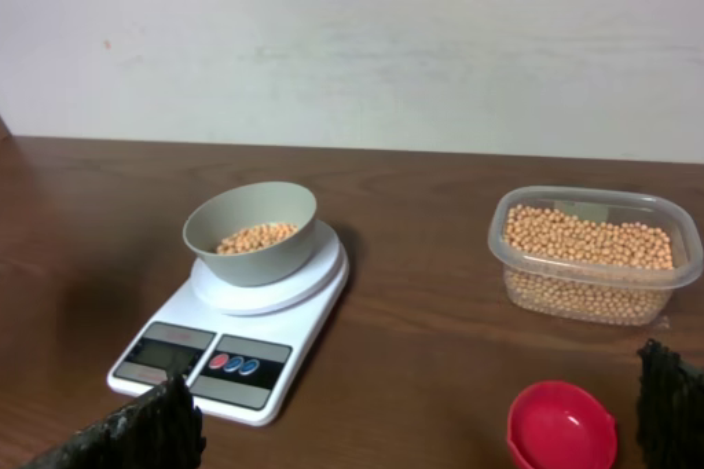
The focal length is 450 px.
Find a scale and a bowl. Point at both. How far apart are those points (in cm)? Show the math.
Scale: pixel (230, 334), depth ~ 37.2 cm
Bowl: pixel (250, 205), depth ~ 45.0 cm
Offset in the image plane ~ 11.5 cm
Depth offset = 45.0 - 37.2 = 7.8 cm
Total distance = sqrt(offset in the image plane**2 + depth offset**2) = sqrt(11.5**2 + 7.8**2) = 13.9 cm
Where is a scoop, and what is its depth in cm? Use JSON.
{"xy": [563, 425], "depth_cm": 29.4}
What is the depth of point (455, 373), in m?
0.348
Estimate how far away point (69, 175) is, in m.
0.718
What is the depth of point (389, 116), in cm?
65.3
